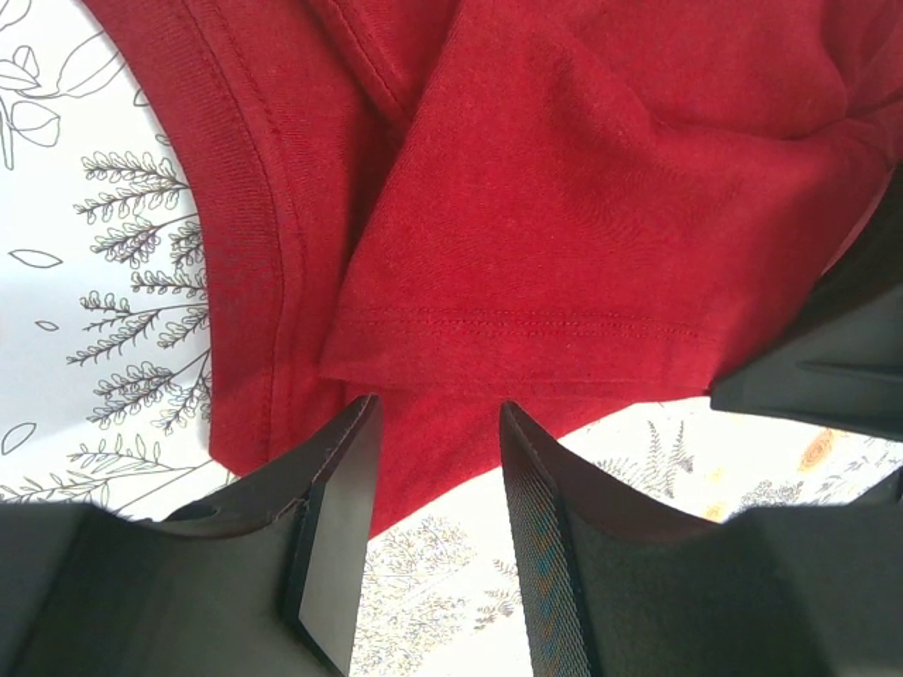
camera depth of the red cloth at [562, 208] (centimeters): 16.8
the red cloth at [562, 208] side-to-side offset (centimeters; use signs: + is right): 3.8
